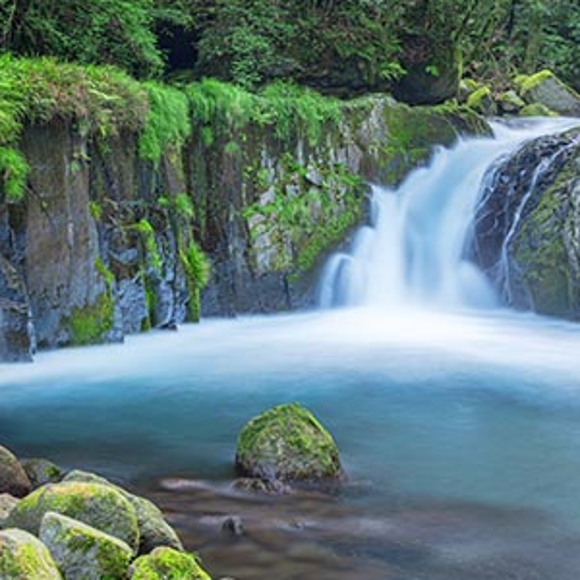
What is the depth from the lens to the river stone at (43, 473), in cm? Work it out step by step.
Edges: (24, 471), (64, 471)
Physical size across the view: about 23.0 cm
Size in the image = 64 - 24 = 40 px
Focal length: about 930 px
Distance = focal length * physical size / size in the image = 930 * 23.0 / 40 = 534.8 cm
